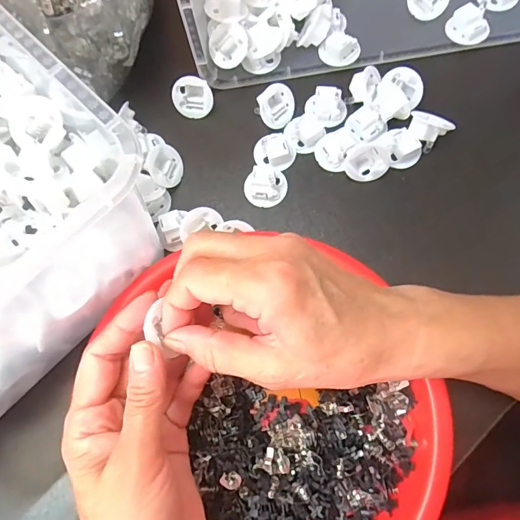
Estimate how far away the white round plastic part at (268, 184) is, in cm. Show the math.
Endpoints: (243, 186), (287, 186)
Real span: about 3.4 cm
Span in the image = 287 - 243 = 44 px
Focal length: about 410 px
Depth = focal length * real span / span in the image = 410 * 3.4 / 44 = 31.7 cm
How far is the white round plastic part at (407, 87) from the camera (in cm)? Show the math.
Endpoints: (402, 66), (402, 119)
Real span: about 4.1 cm
Span in the image = 119 - 66 = 53 px
Depth = focal length * real span / span in the image = 410 * 4.1 / 53 = 31.7 cm
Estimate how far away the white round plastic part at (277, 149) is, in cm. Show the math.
Endpoints: (253, 152), (296, 152)
Real span: about 3.4 cm
Span in the image = 296 - 253 = 43 px
Depth = focal length * real span / span in the image = 410 * 3.4 / 43 = 32.4 cm
